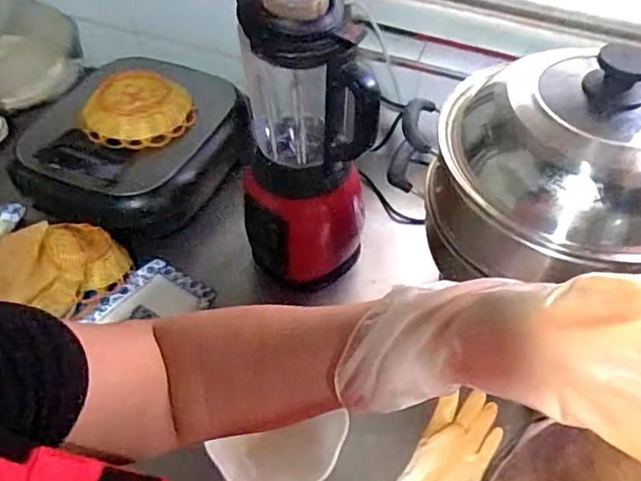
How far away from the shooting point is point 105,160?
91.1 centimetres

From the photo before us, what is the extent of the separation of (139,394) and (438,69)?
0.845 meters

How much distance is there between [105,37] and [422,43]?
752 mm

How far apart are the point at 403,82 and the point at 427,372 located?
80.0 centimetres

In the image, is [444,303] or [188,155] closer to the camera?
[444,303]

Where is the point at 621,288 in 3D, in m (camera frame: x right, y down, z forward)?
(0.136, 0.022, 0.246)

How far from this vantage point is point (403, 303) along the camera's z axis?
1.120ft

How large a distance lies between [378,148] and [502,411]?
607 millimetres

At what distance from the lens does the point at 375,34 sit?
105.4 centimetres

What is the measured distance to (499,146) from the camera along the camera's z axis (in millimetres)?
639

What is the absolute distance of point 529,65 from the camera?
0.649 m

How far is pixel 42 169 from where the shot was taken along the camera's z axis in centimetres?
92.2

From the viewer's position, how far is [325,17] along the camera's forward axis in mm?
613

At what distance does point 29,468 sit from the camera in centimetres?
25.6

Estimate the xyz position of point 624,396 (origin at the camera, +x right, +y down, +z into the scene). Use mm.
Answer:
(151, 77, 268)

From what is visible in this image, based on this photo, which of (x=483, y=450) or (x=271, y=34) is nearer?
(x=271, y=34)

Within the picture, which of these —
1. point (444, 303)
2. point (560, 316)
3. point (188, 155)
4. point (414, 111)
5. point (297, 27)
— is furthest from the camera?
point (188, 155)

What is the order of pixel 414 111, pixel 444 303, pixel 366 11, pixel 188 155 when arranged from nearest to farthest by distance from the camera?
pixel 444 303, pixel 414 111, pixel 188 155, pixel 366 11

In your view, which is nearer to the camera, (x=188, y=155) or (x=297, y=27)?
(x=297, y=27)

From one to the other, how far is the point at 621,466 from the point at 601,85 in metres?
0.434

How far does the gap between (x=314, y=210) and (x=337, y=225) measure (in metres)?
0.049

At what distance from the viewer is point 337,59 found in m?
0.630

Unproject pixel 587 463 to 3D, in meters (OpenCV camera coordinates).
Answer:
(0.316, 0.264, 0.640)
